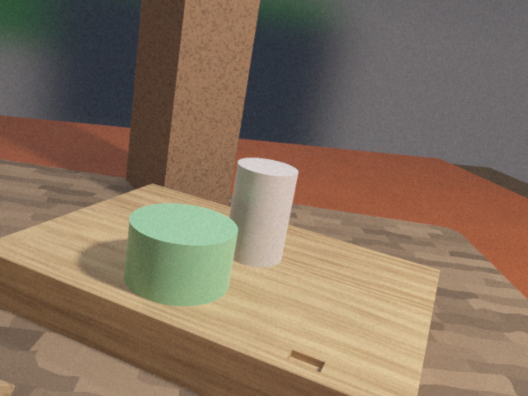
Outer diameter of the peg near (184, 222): 5.2cm
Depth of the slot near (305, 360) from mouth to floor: 0.3cm
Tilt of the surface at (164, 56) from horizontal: 90 deg
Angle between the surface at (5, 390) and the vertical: 1 deg
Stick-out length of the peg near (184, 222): 3.1cm
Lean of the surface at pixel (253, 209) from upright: 0 deg
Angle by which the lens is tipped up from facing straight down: 72 deg
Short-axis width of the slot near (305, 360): 0.8cm
